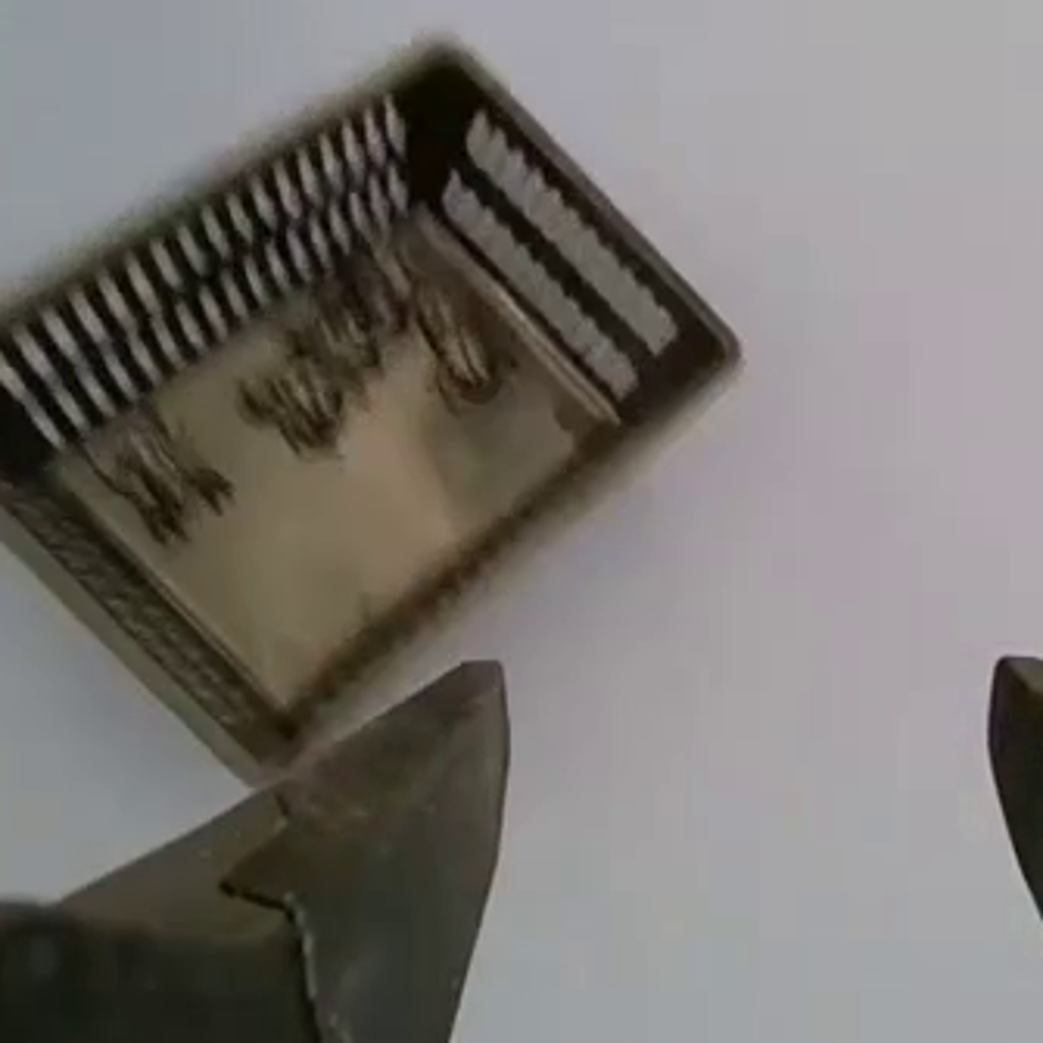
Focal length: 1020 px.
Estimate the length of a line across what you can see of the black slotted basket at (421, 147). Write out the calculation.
Actual size ~ 15.6 cm
Edges: (59, 597), (562, 155)
Size in the image = sqrt((562 - 59)**2 + (597 - 155)**2) = 670 px
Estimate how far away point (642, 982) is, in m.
0.267
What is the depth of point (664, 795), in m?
0.281
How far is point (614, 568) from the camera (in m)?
0.293
